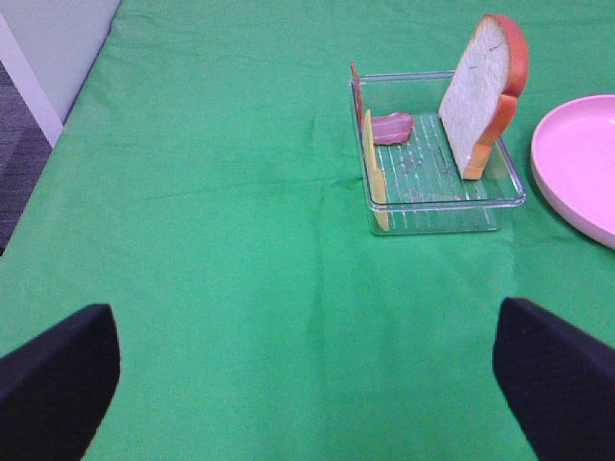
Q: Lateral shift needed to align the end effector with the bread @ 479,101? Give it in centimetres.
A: 16.7 cm right
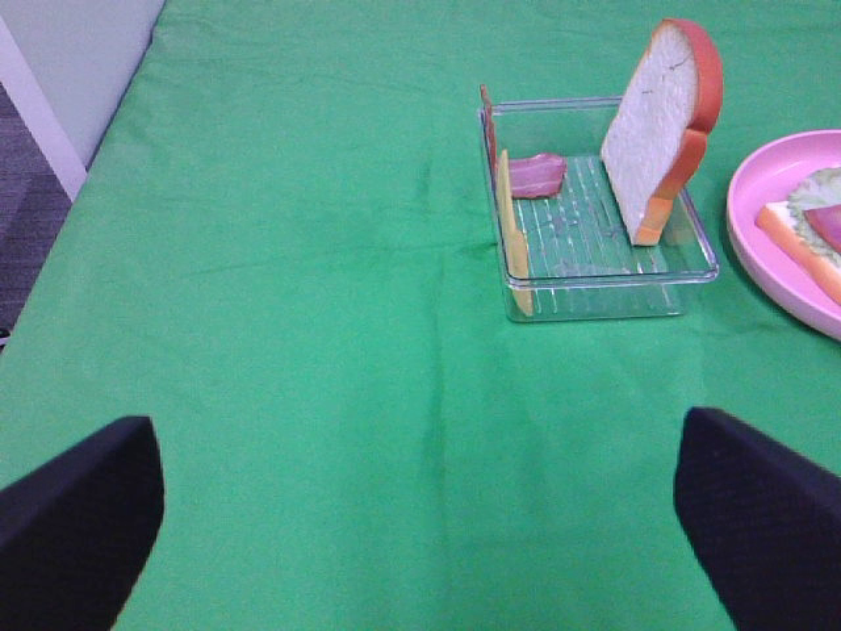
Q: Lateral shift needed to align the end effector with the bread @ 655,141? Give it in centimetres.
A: 16.7 cm right
